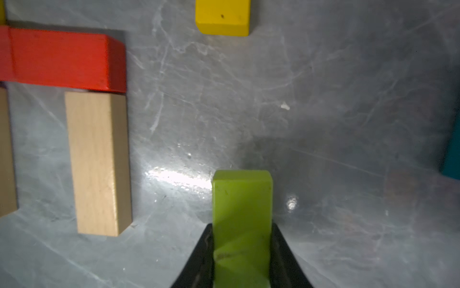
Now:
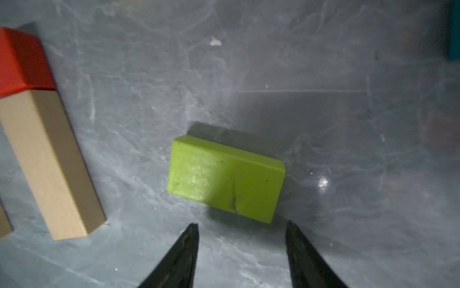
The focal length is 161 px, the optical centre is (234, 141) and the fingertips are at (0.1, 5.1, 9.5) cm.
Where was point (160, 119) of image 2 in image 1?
[217, 150]
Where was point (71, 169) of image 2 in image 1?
[120, 171]
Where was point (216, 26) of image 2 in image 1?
[289, 95]
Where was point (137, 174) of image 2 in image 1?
[179, 189]
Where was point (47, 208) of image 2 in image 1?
[83, 202]
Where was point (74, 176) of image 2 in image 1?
[121, 178]
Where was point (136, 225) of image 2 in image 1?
[162, 233]
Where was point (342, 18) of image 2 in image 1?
[381, 123]
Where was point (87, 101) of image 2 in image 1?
[153, 113]
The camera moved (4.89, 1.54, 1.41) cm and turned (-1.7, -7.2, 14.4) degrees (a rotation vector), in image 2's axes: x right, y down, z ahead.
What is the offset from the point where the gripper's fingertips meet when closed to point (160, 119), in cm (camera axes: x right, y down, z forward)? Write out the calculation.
In image 1: (217, 150)
Lens distortion: small
With the camera's turn undone = (217, 150) rotated by (1.7, 7.2, -14.4) degrees = (239, 147)
Parallax in x = 239 − 160 = 79 px
Pixels from centre = 239 − 234 = 5 px
Depth = (focal length × move right − pixels from centre × move ahead) ÷ parallax = (161 × 4.89 − 5 × 1.41) ÷ 79 = (787.29 − 7.05) ÷ 79 = 780.24 ÷ 79 = 9.9 cm
Right of the camera ≈ -4.6 cm
Down from the camera ≈ -1.2 cm
From the fingertips = (right, down, depth) − fingertips = (-4.6, -1.2, 9.9) − (0.1, 5.1, 9.5) = (-4.7, -6.3, 0.4) cm
Between the fingers? no
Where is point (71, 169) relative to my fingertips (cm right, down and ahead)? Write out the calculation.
In image 1: (120, 171)
Lens distortion: small
With the camera's turn undone = (120, 171) rotated by (1.7, 7.2, -14.4) degrees = (158, 187)
Parallax in x = 158 − 71 = 87 px
Pixels from centre = 158 − 234 = -76 px
Depth = (focal length × move right − pixels from centre × move ahead) ÷ parallax = (161 × 4.89 − (-76) × 1.41) ÷ 87 = (787.29 − (-107.16)) ÷ 87 = 894.45 ÷ 87 = 10.3 cm
Right of the camera = (x − centre x) × depth ÷ focal length = (71 − 234) × 10.3 ÷ 161 = -10.4 cm
Down from the camera = (y − centre y) × depth ÷ focal length = (169 − 141) × 10.3 ÷ 161 = 1.8 cm
From the fingertips = (right, down, depth) − fingertips = (-10.4, 1.8, 10.3) − (0.1, 5.1, 9.5) = (-10.5, -3.3, 0.8) cm
Between the fingers? no
